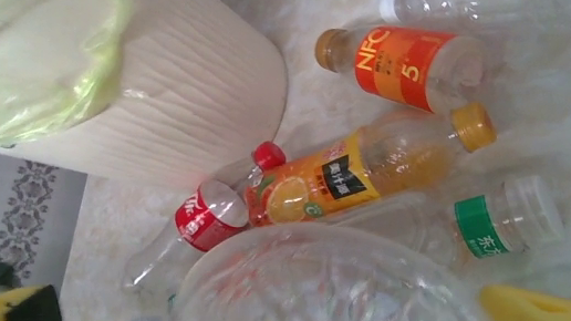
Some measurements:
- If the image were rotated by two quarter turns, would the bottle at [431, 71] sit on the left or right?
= left
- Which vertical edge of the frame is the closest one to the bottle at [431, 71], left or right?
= right
